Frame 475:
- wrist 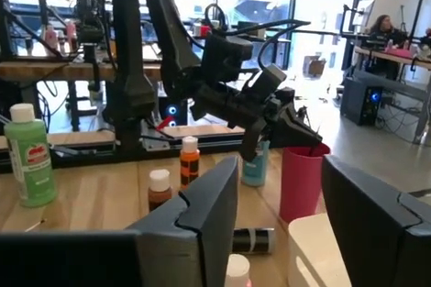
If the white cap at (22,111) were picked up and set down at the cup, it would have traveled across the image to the right.
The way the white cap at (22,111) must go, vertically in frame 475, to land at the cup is down.
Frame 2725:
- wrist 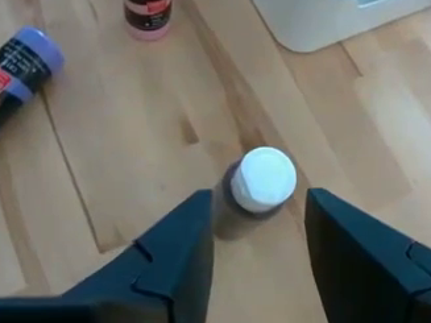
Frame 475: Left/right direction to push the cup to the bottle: left.
